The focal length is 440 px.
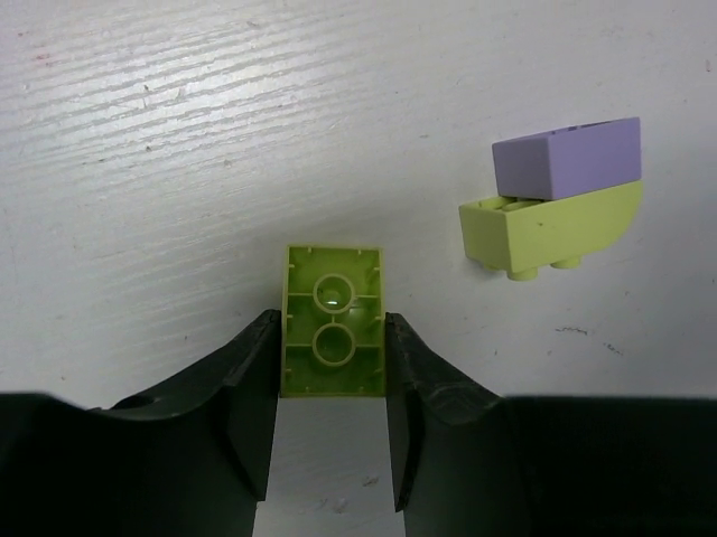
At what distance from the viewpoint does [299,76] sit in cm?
13.9

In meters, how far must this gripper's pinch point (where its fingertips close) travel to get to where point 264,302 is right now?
0.025

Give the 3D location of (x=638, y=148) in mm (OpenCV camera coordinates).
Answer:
(88, -38, 133)

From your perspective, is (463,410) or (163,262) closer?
(463,410)

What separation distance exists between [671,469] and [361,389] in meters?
0.108

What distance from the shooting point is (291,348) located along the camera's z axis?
0.133 m

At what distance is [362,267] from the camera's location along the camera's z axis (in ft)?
0.464

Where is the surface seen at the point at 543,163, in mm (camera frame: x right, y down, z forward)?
(58, -33, 131)

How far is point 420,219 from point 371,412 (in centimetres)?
7.5

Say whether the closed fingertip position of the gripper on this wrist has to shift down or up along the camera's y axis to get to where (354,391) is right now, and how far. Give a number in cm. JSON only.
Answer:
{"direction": "down", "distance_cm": 1.9}

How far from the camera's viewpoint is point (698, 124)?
17.2cm

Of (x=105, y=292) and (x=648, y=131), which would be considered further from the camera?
(x=648, y=131)

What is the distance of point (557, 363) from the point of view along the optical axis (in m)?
0.181

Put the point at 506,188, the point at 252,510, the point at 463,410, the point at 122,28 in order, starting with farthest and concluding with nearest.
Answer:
the point at 506,188, the point at 122,28, the point at 252,510, the point at 463,410

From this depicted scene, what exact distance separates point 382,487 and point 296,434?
1.73 inches

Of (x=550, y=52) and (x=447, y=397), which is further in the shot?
(x=550, y=52)

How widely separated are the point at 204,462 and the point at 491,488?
4.5 centimetres

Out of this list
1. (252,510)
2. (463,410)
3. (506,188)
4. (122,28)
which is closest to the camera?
(463,410)

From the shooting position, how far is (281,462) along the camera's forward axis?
0.165 m

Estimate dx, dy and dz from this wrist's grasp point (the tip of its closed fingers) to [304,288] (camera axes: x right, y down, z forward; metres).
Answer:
(-0.009, -0.012, -0.011)

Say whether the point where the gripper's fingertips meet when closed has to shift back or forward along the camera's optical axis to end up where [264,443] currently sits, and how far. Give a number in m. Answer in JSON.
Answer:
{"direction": "back", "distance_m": 0.036}

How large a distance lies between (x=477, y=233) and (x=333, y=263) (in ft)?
0.167

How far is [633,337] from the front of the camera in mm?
187

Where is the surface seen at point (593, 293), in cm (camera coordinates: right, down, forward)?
(9.9, 0.8, 17.8)

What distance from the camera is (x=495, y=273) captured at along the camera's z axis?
0.548 ft

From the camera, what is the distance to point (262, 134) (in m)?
0.140

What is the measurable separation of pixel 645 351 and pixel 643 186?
0.072 metres
